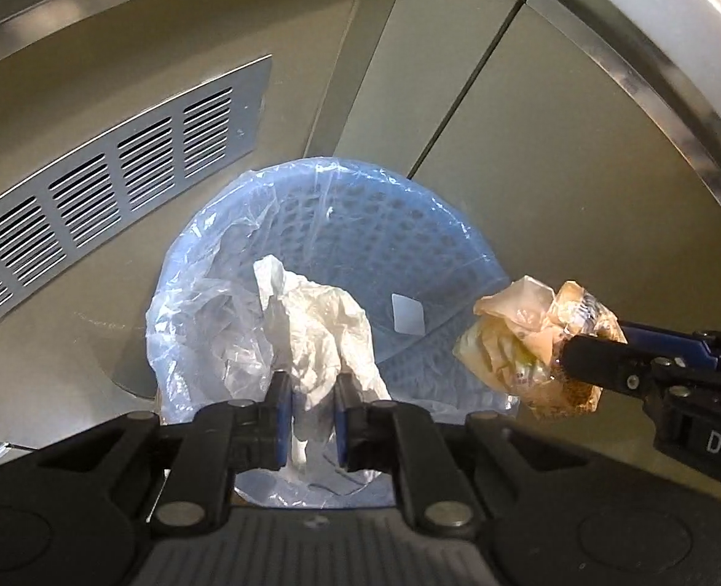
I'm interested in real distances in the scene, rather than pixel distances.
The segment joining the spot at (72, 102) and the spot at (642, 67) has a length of 258 millimeters.
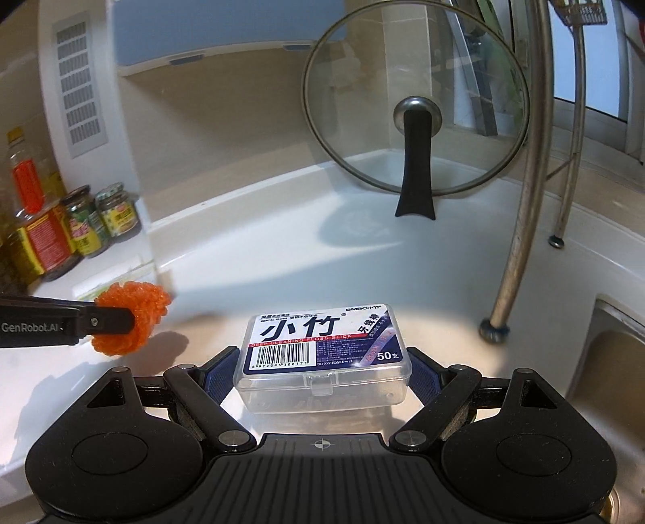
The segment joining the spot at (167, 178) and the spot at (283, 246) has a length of 183 millimeters.
